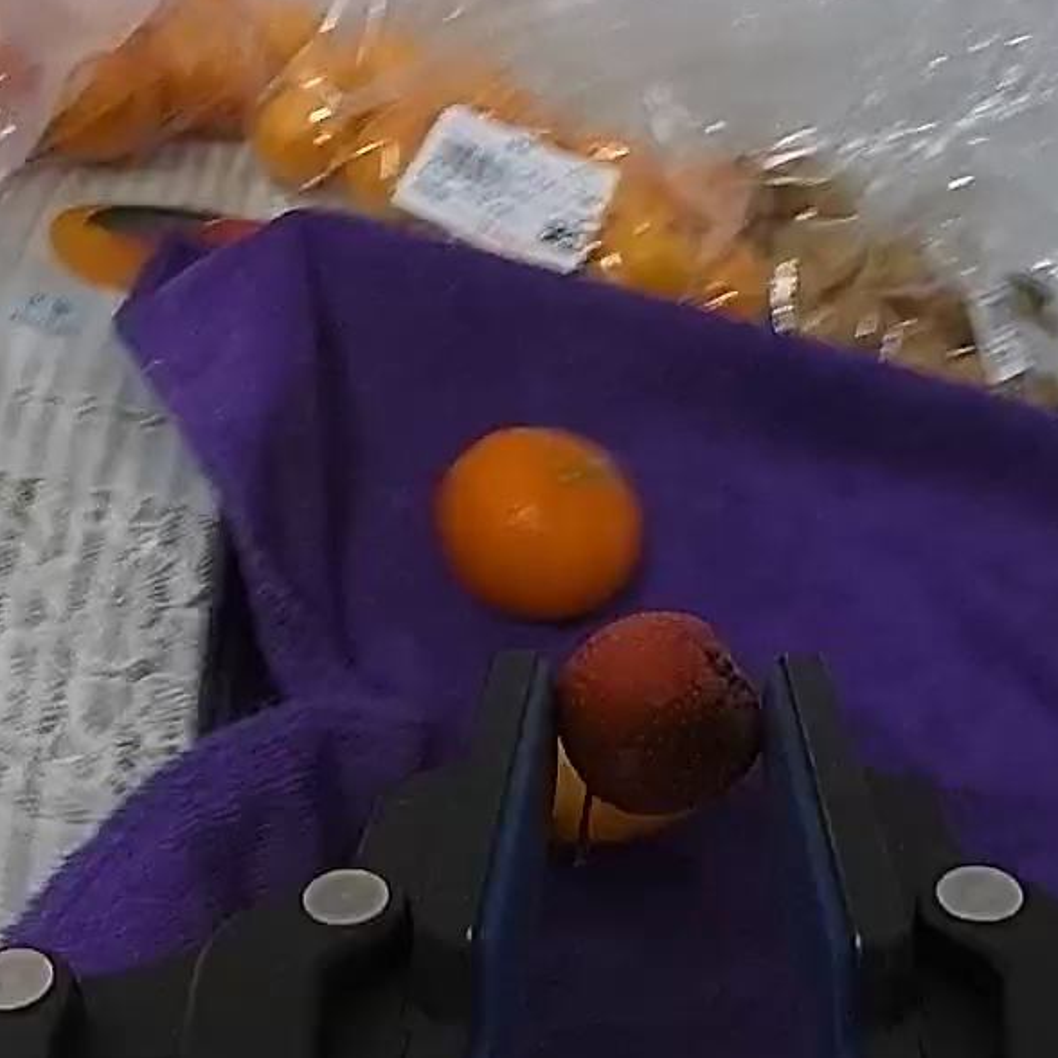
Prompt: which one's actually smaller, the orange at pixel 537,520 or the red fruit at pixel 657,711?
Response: the red fruit

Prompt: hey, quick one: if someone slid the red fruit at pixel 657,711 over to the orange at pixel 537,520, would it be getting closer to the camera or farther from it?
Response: farther

